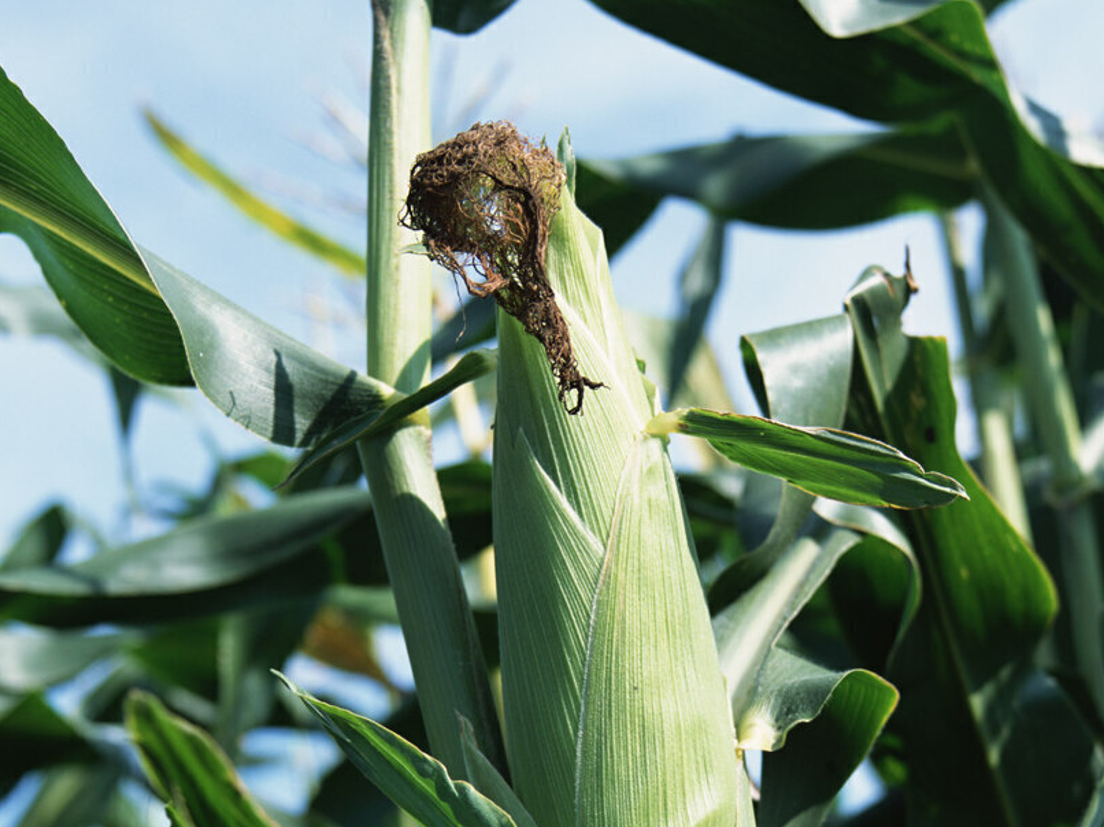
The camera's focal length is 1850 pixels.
the green husk leaf at (x=814, y=459) distance to camera = 42.5cm
